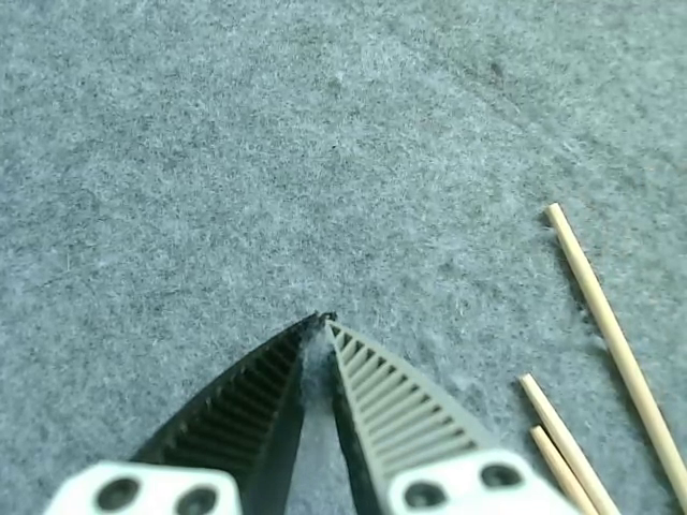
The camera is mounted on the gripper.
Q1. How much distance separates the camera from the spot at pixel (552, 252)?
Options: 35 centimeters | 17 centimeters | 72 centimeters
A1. 17 centimeters

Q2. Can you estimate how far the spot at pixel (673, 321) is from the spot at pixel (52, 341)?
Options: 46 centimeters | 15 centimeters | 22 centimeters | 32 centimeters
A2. 22 centimeters

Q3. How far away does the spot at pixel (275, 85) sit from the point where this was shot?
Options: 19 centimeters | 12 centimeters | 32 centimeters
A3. 19 centimeters

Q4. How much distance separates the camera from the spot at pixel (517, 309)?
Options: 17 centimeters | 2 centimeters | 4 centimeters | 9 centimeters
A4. 17 centimeters

